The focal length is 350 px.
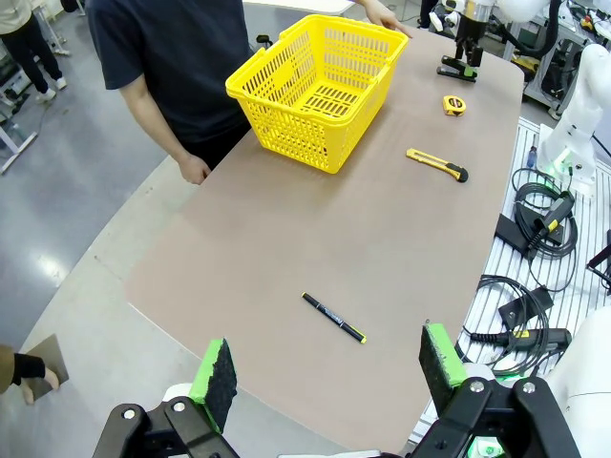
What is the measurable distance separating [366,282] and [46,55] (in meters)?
3.531

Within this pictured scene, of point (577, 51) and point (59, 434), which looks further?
point (577, 51)

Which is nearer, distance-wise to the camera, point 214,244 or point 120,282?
point 214,244

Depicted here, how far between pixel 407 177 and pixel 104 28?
0.733m

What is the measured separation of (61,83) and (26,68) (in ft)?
1.861

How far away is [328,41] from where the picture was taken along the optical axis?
0.757m

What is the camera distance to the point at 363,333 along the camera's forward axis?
553 mm

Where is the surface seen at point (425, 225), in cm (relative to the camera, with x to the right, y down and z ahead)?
(23.5, -1.4, 64.2)

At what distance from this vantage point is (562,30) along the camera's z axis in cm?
134.1

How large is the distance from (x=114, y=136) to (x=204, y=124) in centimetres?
174.5

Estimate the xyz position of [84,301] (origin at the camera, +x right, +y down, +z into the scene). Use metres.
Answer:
(-1.156, 0.363, 1.544)

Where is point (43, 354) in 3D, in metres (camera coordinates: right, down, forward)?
(-1.404, 0.654, 1.403)

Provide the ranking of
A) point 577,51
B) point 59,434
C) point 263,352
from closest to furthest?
point 263,352 → point 59,434 → point 577,51

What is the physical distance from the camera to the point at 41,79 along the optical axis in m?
2.270

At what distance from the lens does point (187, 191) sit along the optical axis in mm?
1843

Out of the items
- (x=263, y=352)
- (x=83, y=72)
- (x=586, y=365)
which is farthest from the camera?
(x=83, y=72)

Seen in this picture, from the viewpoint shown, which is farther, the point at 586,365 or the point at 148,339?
the point at 148,339

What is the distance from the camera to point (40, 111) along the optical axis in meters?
2.515

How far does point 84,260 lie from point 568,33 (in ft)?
10.151

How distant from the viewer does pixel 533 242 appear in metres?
0.720

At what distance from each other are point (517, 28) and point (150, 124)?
7.260ft

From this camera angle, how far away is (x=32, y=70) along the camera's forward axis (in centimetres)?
212.8

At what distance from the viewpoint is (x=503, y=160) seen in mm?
710
